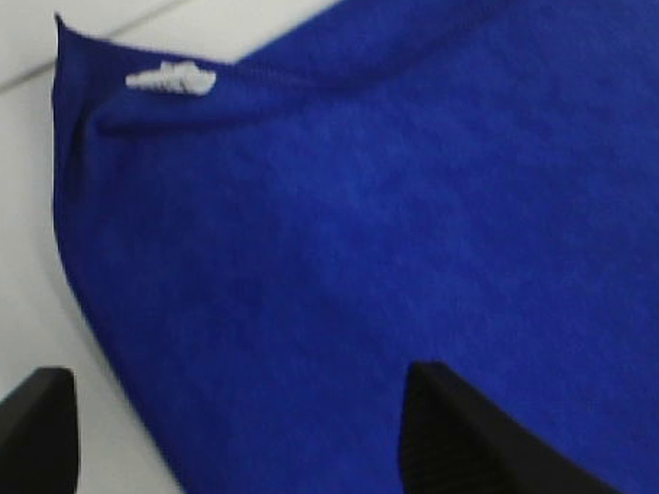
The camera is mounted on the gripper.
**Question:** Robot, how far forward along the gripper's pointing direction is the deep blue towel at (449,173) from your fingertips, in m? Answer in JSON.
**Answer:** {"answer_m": 0.200}

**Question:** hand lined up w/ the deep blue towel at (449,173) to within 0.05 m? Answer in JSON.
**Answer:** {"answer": false}

